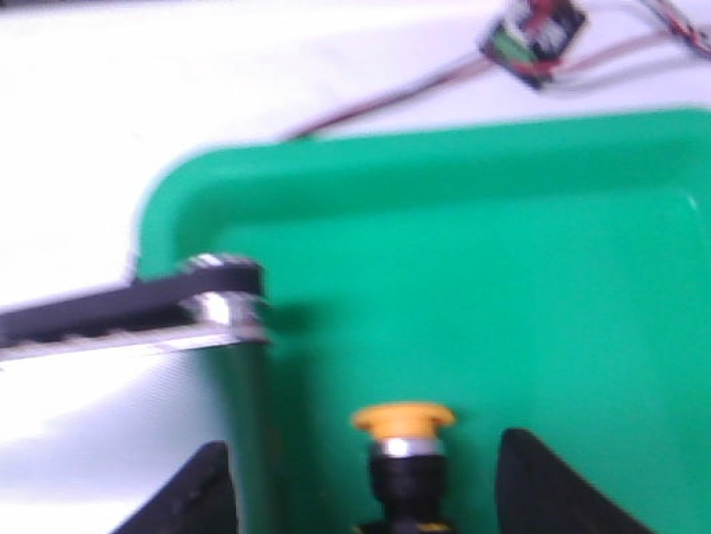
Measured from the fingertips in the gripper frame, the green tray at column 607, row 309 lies 0.10 m right, 0.03 m down and 0.17 m forward.
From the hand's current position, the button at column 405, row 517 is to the right.
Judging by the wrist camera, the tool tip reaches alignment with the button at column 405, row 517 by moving down.
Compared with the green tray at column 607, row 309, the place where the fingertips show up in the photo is lower.
